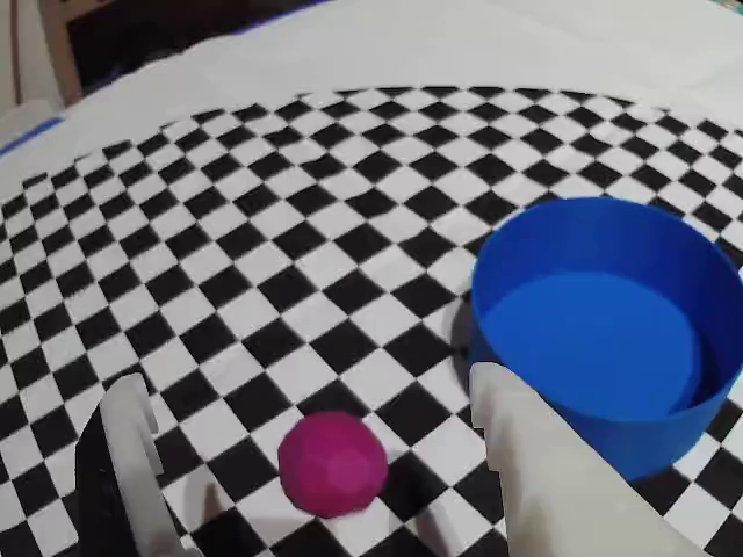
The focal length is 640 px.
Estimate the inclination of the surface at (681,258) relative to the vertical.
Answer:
3 degrees
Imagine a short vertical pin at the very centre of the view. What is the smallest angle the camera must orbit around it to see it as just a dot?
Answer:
44 degrees
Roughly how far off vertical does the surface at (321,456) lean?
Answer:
78 degrees
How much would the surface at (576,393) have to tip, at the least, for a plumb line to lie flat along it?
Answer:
88 degrees
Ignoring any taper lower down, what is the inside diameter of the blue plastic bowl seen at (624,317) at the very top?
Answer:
10cm
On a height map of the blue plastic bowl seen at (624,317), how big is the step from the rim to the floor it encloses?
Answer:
4cm
